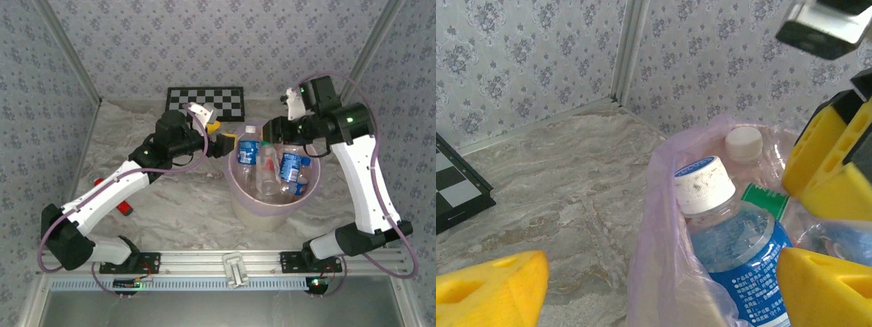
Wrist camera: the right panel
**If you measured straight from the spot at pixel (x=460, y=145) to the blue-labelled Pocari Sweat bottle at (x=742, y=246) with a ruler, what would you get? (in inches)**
23.6 in

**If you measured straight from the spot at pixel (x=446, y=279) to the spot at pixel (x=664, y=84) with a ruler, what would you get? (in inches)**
29.3 in

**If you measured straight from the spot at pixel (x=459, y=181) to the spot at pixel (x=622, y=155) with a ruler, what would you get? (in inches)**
12.6 in

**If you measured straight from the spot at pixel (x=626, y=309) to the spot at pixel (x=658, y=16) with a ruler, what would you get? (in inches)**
26.1 in

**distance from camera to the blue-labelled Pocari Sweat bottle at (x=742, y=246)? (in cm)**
12.8 cm

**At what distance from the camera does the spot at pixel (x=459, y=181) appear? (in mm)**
416 mm

